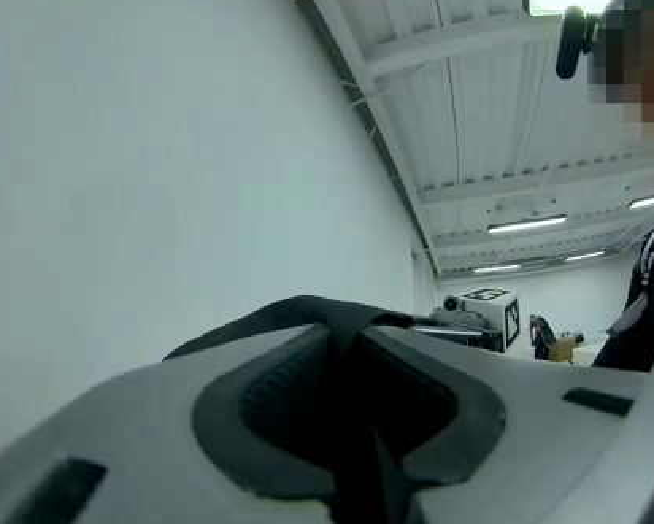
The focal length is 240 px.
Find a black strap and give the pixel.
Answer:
(308, 313)

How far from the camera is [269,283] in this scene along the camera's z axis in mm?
674

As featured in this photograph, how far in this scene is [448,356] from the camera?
0.256 feet

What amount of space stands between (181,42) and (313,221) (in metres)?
0.719

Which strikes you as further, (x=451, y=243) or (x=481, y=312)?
(x=451, y=243)

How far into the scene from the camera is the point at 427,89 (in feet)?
4.425

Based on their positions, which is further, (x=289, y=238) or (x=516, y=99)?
(x=516, y=99)

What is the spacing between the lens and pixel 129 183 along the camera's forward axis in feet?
1.123

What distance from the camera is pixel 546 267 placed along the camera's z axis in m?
4.676

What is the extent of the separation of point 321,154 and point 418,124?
124.2 cm

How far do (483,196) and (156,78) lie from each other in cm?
298.1

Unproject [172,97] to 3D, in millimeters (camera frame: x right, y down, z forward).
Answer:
(-345, -337, 392)

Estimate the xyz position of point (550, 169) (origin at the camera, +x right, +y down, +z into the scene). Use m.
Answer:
(2.431, -0.893, 1.866)

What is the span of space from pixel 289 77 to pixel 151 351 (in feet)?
3.296

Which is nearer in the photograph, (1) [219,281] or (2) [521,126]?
(1) [219,281]

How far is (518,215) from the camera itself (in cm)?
307.1

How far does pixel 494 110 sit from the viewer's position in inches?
55.26

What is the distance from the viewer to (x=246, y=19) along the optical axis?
1.783 feet
